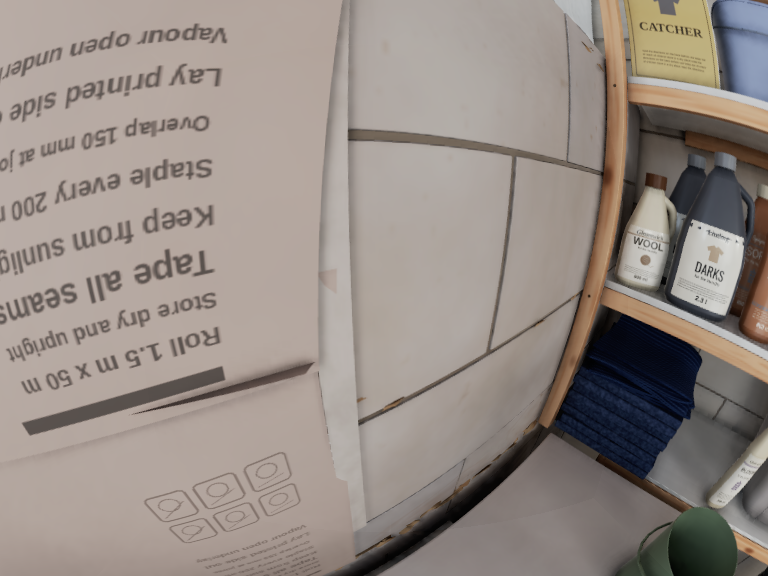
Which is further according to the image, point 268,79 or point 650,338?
point 650,338

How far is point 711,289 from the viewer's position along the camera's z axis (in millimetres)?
338

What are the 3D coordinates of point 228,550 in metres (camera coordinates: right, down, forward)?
(-0.165, 0.279, 0.217)

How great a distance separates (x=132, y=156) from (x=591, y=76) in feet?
1.930

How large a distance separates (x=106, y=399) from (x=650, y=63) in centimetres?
84.8

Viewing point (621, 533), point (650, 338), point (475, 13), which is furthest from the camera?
point (650, 338)

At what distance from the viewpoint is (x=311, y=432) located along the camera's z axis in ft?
0.766

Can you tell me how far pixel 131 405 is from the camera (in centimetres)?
13.0

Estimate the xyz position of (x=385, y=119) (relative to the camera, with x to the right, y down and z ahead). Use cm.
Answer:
(0.1, -11.2, 18.7)

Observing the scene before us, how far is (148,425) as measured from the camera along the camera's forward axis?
0.478 ft

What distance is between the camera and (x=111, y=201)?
98 millimetres

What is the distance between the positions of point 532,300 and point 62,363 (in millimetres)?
487

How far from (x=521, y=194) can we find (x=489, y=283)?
0.342 feet

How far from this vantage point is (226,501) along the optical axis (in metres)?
0.198

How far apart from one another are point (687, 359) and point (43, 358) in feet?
3.381

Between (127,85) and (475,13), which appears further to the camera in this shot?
(475,13)

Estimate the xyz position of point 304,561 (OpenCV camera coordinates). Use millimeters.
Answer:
(-111, 383, 306)

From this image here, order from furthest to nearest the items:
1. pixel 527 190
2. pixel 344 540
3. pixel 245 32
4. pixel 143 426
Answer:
pixel 344 540 → pixel 527 190 → pixel 143 426 → pixel 245 32

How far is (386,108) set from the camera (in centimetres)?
18.4

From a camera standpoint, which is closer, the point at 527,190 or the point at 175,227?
the point at 175,227

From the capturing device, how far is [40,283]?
3.22 inches

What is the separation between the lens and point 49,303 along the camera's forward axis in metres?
0.087

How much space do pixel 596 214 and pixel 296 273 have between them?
0.567 m
